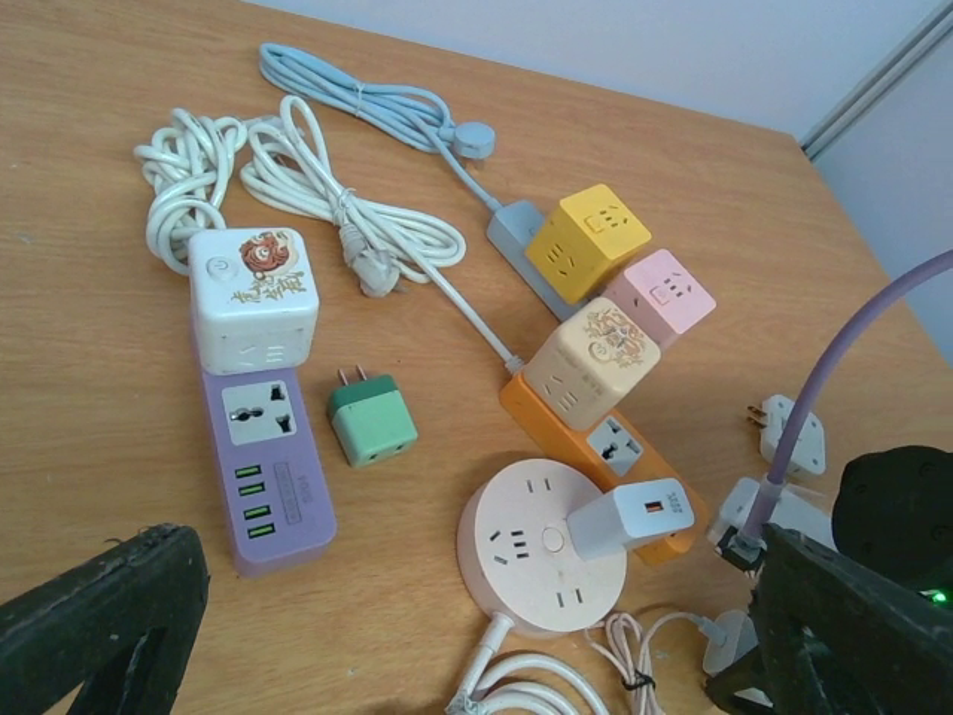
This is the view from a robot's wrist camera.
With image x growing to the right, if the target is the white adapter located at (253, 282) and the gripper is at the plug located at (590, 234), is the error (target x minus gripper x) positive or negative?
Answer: Negative.
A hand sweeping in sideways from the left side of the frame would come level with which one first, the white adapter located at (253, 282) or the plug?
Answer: The white adapter.
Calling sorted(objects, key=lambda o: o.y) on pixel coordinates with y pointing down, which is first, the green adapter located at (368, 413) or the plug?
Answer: The plug.
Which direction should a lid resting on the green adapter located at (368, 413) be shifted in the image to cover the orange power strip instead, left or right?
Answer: Right.
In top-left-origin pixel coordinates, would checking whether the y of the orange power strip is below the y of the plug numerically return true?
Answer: No.
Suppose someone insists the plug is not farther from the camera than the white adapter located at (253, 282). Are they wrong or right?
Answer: Wrong.
